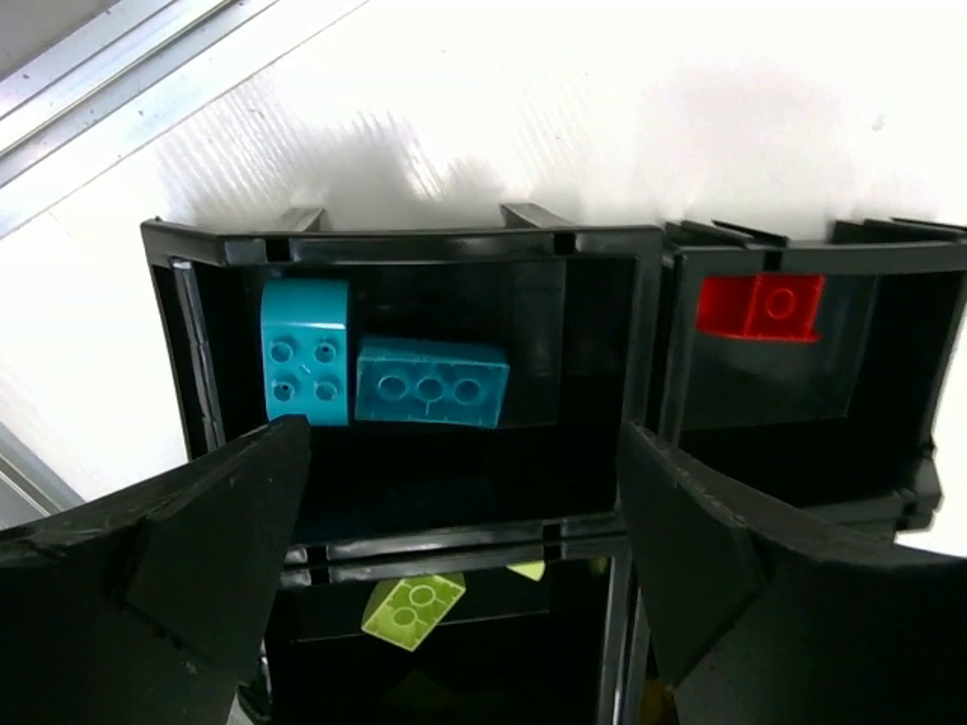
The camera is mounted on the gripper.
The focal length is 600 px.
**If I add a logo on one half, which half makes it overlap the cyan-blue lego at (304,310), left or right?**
left

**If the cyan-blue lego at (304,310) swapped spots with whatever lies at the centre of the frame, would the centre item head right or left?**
left

